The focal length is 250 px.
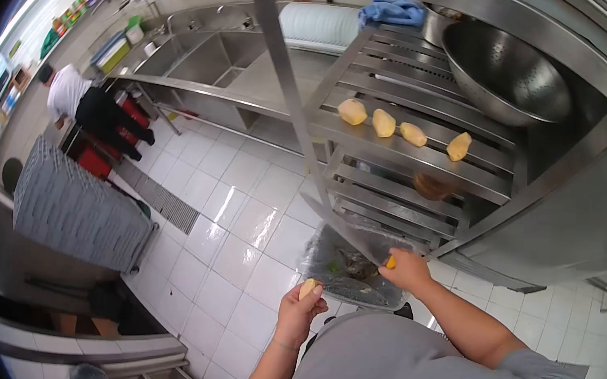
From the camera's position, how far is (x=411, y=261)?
492 millimetres

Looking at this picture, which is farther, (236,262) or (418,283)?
(236,262)

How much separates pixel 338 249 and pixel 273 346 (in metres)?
0.736

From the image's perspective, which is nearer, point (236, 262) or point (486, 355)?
point (486, 355)

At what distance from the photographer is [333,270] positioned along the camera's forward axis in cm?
95.9

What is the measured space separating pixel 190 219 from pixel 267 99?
1.092 meters

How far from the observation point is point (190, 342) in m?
1.289

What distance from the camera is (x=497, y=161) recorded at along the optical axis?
0.371m

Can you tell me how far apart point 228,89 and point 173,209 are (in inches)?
42.60

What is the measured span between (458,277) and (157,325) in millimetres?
1938

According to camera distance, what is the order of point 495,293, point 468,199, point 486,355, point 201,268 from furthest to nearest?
point 201,268 > point 495,293 > point 468,199 > point 486,355

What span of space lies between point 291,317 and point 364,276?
2.703ft

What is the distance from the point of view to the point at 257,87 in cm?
97.3

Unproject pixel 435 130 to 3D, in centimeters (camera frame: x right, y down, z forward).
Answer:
(30.9, -14.6, 52.0)

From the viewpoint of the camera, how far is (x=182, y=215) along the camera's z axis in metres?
1.629

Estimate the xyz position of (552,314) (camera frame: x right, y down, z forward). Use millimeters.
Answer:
(1299, 691, 690)

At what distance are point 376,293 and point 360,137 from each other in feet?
2.125

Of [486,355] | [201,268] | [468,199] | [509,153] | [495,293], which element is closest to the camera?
[486,355]

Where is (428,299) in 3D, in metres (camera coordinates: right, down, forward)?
(0.246, 0.226, 0.425)

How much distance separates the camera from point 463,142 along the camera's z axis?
14.69 inches

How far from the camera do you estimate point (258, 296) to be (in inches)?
52.80

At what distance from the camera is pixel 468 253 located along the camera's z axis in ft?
2.546

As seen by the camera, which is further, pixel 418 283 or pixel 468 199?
pixel 468 199
